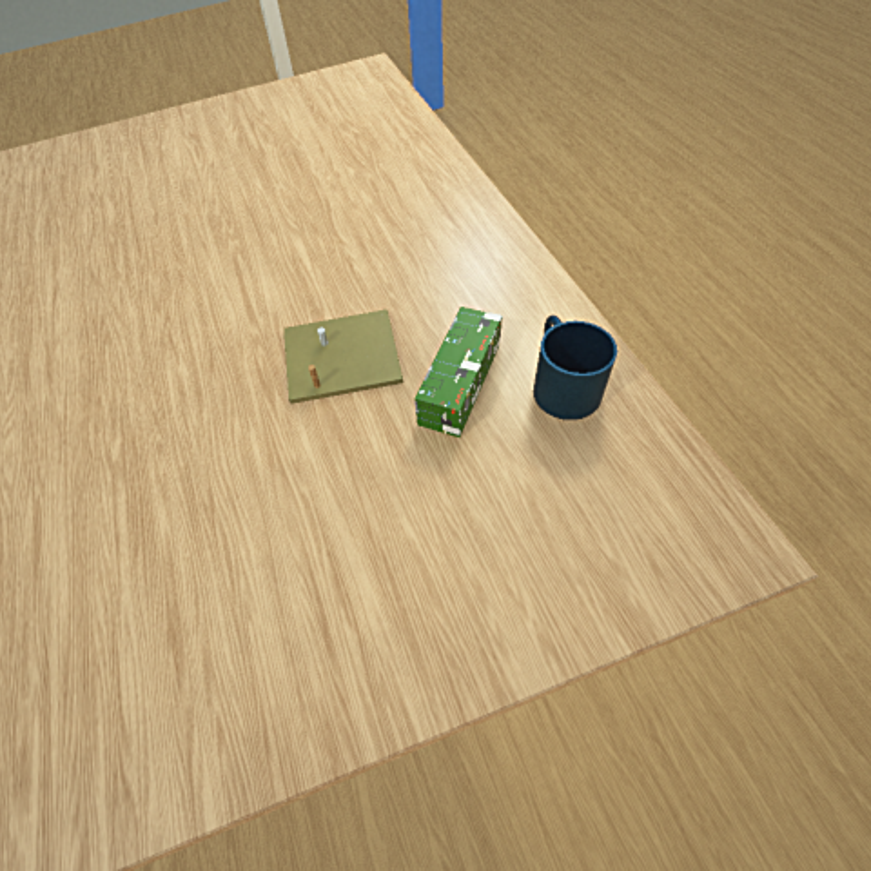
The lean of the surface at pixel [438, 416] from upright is 0 deg.
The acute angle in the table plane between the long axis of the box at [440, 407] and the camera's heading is 24 deg.
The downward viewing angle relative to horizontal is 56 deg.
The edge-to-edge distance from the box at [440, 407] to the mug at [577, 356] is 51 mm.
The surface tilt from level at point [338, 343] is 0 deg.
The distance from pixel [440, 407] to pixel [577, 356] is 188 mm.
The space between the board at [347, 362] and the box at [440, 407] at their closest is 40 mm.
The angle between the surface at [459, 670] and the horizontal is 0 deg.
